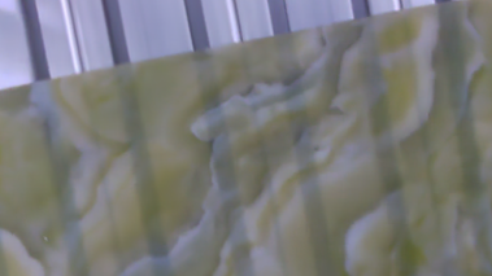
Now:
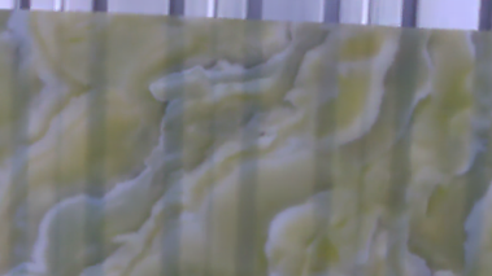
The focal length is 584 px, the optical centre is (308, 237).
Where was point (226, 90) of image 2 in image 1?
[270, 112]
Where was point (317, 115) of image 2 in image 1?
[369, 116]
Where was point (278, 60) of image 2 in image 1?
[317, 68]
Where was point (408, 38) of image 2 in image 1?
[446, 13]
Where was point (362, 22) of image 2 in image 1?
[395, 9]
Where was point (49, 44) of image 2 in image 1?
[77, 110]
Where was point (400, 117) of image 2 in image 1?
[456, 96]
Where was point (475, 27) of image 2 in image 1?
out of view
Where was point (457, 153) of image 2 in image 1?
out of view
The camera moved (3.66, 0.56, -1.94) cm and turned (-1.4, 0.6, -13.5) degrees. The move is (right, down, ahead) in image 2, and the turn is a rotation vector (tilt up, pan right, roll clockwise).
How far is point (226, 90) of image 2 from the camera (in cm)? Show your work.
In image 1: (270, 112)
Lens distortion: small
With the camera's turn undone = (270, 112) rotated by (1.4, -0.6, 13.5) degrees = (296, 91)
Shift in x = 296 − 226 = 70 px
Pixels from centre = 296 − 308 = -12 px
Depth = (focal length × move right − pixels from centre × move ahead) ÷ shift = (584 × 3.66 − (-12) × (-1.94)) ÷ 70 = (2137.44 − 23.28) ÷ 70 = 2114.16 ÷ 70 = 30.2 cm
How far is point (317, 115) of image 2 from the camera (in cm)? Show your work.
In image 1: (369, 116)
Lens distortion: small
With the camera's turn undone = (369, 116) rotated by (1.4, -0.6, 13.5) degrees = (391, 118)
Shift in x = 391 − 317 = 74 px
Pixels from centre = 391 − 308 = 83 px
Depth = (focal length × move right − pixels from centre × move ahead) ÷ shift = (584 × 3.66 − 83 × (-1.94)) ÷ 74 = (2137.44 − (-161.02)) ÷ 74 = 2298.46 ÷ 74 = 31.1 cm
